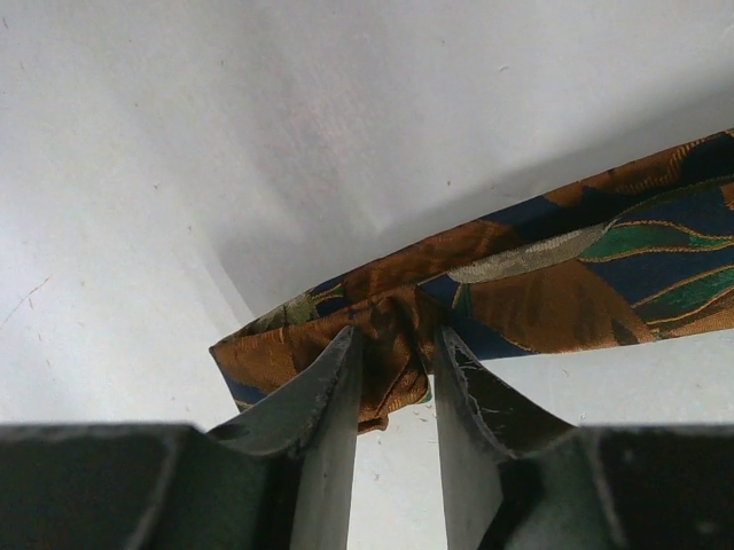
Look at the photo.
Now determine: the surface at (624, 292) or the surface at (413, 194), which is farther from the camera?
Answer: The surface at (413, 194).
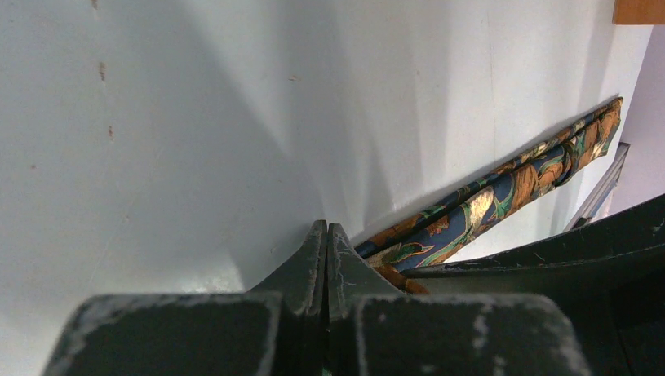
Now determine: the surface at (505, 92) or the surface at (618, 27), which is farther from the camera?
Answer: The surface at (618, 27).
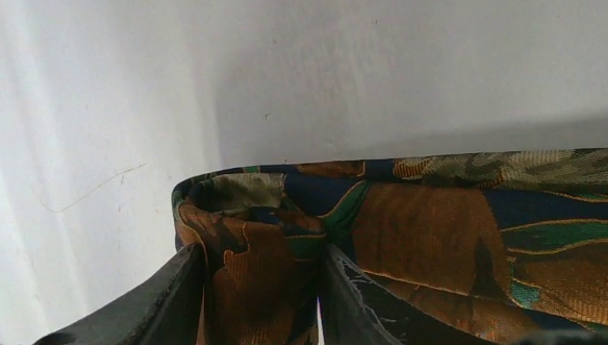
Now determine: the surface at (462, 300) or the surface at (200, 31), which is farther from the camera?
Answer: The surface at (200, 31).
